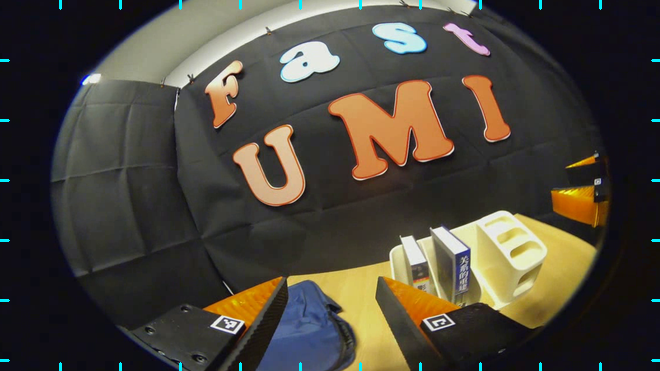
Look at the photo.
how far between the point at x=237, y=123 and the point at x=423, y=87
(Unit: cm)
75.1
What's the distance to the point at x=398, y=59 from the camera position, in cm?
51.6
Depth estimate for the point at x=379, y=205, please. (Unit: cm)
66.5
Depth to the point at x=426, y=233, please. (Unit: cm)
65.3
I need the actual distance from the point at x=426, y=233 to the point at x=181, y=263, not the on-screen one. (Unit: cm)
105.1
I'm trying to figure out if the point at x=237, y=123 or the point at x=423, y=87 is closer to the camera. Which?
point at x=423, y=87
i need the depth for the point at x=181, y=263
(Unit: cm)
55.0
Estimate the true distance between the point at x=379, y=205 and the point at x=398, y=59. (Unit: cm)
64.7
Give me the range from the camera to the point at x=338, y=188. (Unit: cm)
67.4
